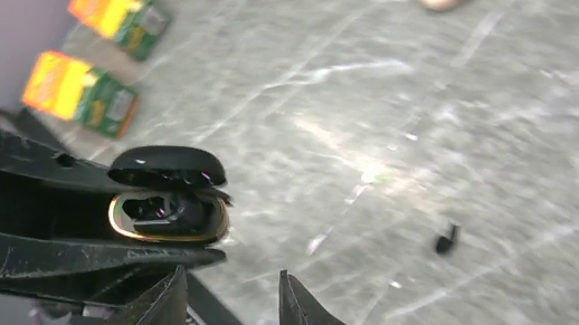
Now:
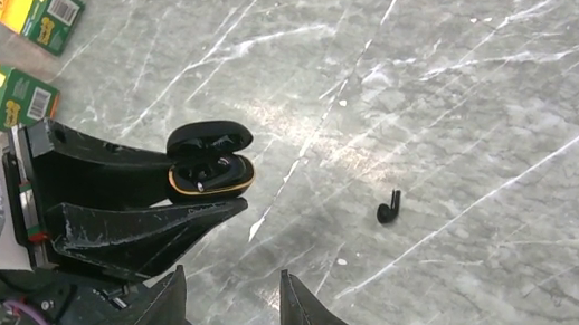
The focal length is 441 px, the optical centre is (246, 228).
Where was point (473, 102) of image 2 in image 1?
[539, 151]
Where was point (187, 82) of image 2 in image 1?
[263, 100]
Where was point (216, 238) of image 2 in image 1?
[276, 248]
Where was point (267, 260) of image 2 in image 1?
[324, 275]
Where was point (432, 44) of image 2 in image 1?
[504, 92]
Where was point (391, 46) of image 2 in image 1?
[465, 89]
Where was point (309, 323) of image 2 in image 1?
on the gripper
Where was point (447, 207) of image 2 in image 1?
[503, 246]
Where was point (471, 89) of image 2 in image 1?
[538, 139]
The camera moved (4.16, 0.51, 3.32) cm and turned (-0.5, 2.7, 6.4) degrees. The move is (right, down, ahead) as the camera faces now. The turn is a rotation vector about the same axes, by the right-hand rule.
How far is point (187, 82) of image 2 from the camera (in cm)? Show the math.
In image 1: (263, 100)
Lens distortion: small
With the camera's turn undone = (263, 100) rotated by (0.5, -2.7, -6.4) degrees = (228, 96)
Disparity in x = 228 - 187 = 41 px
Pixels from centre = 228 - 246 = -18 px
Depth = (focal length · move right - pixels from centre · move ahead) / disparity = (441 · 4.16 - (-18) · 3.32) / 41 = (1834.56 - (-59.76)) / 41 = 1894.32 / 41 = 46.2 cm
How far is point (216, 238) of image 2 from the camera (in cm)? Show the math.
In image 1: (276, 248)
Lens distortion: small
With the camera's turn undone = (276, 248) rotated by (0.5, -2.7, -6.4) degrees = (257, 242)
Disparity in x = 257 - 216 = 41 px
Pixels from centre = 257 - 246 = 11 px
Depth = (focal length · move right - pixels from centre · move ahead) / disparity = (441 · 4.16 - 11 · 3.32) / 41 = (1834.56 - 36.52) / 41 = 1798.04 / 41 = 43.9 cm
